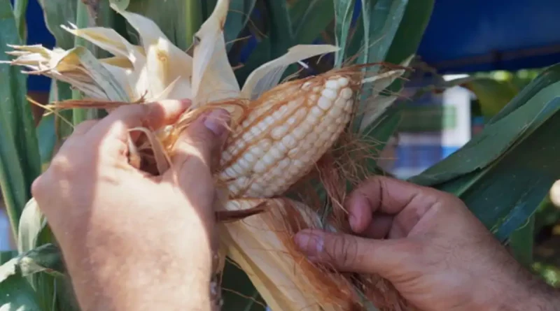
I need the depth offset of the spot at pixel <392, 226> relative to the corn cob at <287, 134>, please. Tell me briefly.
About 4.8 in further away.

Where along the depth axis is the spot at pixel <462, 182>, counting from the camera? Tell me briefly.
Roughly 22.3 in from the viewpoint.

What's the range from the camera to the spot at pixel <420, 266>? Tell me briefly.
Somewhere near 19.8 in.

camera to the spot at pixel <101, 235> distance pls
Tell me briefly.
The depth is 16.4 in.

